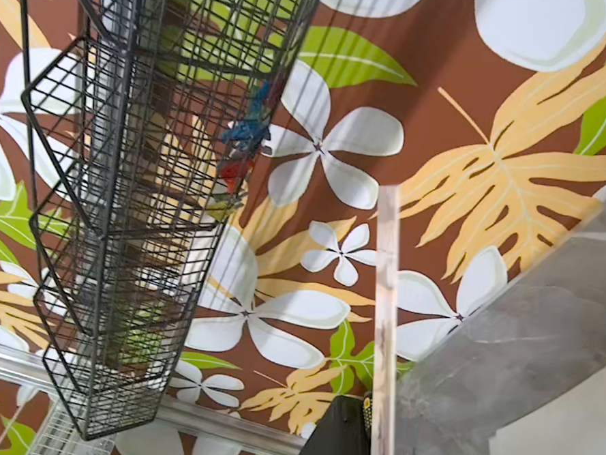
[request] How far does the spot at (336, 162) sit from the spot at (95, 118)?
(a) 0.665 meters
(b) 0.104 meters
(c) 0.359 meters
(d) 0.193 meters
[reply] (d)
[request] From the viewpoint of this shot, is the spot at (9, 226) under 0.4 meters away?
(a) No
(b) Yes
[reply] (a)
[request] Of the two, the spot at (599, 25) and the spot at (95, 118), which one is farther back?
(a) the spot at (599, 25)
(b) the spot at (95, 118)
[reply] (b)
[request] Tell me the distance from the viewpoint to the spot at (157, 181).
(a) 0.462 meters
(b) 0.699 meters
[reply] (a)
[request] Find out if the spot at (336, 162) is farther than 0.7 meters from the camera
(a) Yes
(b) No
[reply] (b)
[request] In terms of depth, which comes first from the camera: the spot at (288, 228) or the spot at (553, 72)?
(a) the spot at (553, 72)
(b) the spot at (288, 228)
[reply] (a)
